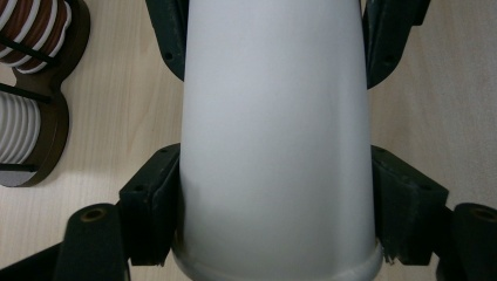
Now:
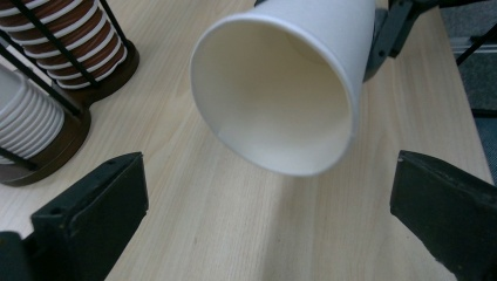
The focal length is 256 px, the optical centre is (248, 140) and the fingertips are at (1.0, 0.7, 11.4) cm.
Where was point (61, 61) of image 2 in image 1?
[1, 47]
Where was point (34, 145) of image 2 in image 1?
[22, 148]
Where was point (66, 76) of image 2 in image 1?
[18, 61]
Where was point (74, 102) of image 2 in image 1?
[41, 89]
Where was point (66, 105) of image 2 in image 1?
[32, 97]
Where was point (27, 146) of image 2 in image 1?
[16, 151]
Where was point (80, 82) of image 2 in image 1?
[36, 63]
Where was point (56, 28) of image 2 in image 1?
out of view
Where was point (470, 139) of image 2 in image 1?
out of view
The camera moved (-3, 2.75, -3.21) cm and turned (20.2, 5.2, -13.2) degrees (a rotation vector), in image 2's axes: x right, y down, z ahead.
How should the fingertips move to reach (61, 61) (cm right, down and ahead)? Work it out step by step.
Same point in image 1: (1, 47)
Lens distortion: small
With the camera's turn undone = (1, 47) rotated by (-20.2, -5.2, 13.2) degrees = (-1, 82)
Disparity in x = -1 - 61 = -62 px
Pixels from centre = -1 - 248 = -249 px
Depth = (focal length * move right - pixels from centre * move ahead) / disparity = (256 * (-3) - (-249) * (-3.21)) / (-62) = (-768 - 799.29) / (-62) = -1567.29 / (-62) = 25.3 cm
Right of the camera: about -18.8 cm
Down from the camera: about -8.0 cm
Offset = (right, down, depth) - fingertips = (-18.8, -8.0, 25.3) - (1.0, 0.7, 11.4) = (-19.8, -8.7, 13.9) cm
If I closed now, would that point be between the fingertips? no
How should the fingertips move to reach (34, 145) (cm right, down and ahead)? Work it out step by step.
Same point in image 1: (22, 148)
Lens distortion: small
With the camera's turn undone = (22, 148) rotated by (-20.2, -5.2, 13.2) degrees = (-40, 183)
Disparity in x = -40 - 34 = -74 px
Pixels from centre = -40 - 248 = -288 px
Depth = (focal length * move right - pixels from centre * move ahead) / disparity = (256 * (-3) - (-288) * (-3.21)) / (-74) = (-768 - 924.48) / (-74) = -1692.48 / (-74) = 22.9 cm
Right of the camera: about -19.4 cm
Down from the camera: about 0.4 cm
Offset = (right, down, depth) - fingertips = (-19.4, 0.4, 22.9) - (1.0, 0.7, 11.4) = (-20.4, -0.3, 11.5) cm
If I closed now, would that point be between the fingertips? no
